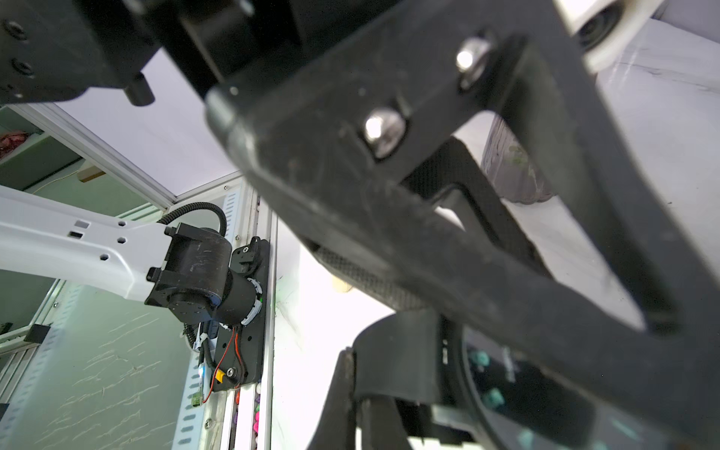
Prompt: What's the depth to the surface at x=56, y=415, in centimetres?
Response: 38.2 centimetres.

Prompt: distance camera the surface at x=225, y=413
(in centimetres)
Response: 30.9 centimetres.

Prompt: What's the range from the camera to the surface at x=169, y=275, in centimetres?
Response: 24.8 centimetres.

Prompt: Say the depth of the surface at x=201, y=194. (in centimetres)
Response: 58.0 centimetres.

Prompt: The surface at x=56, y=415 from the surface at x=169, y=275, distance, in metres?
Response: 0.376 metres.

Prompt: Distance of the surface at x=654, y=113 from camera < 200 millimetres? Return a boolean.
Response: False

